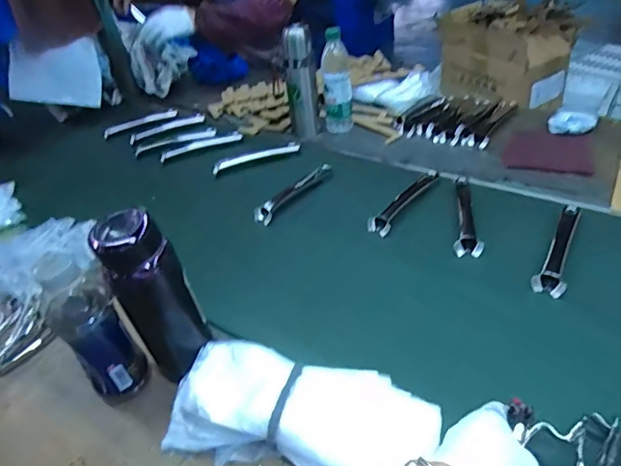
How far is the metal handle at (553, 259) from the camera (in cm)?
70.3
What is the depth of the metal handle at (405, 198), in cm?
84.6
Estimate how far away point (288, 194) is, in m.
0.896
